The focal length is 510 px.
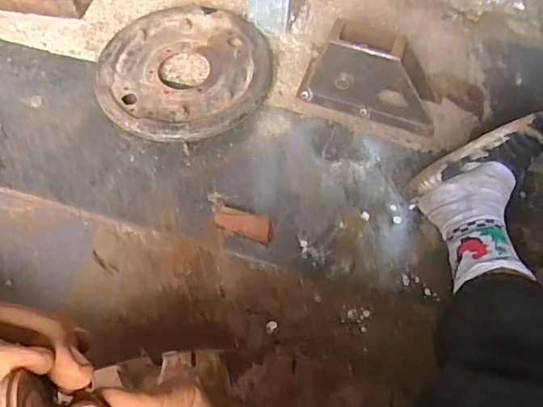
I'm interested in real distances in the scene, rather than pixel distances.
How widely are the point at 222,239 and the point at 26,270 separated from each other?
0.274m

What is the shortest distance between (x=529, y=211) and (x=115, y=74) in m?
0.702

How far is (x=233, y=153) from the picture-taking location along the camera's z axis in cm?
81.8

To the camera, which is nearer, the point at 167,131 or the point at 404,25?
the point at 167,131

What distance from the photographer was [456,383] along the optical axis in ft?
1.431

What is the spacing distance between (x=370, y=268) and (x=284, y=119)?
28.7 cm

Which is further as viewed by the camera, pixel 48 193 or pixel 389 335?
pixel 48 193

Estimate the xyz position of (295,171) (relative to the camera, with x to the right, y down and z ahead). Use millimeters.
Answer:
(38, -51, 807)

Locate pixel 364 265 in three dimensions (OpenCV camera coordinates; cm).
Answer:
(13.6, 9.0, 73.6)

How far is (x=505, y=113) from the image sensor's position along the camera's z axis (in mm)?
850

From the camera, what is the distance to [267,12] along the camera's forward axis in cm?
85.8

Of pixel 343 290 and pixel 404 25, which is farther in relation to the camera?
pixel 404 25

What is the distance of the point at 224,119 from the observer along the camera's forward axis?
80.4 centimetres

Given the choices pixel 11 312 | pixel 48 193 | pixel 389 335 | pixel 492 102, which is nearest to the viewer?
pixel 11 312

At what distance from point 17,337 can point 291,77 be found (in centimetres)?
75.6

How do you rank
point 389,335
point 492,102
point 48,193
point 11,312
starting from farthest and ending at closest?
point 492,102 > point 48,193 > point 389,335 > point 11,312

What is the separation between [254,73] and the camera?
847 millimetres

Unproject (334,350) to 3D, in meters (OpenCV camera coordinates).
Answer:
(0.085, 0.199, 0.685)

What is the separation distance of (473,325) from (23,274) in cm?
57.9

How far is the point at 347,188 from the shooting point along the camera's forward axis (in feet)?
2.601

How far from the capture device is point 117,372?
0.484m

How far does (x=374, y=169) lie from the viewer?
806 mm

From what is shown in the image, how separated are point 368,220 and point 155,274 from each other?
32.3cm
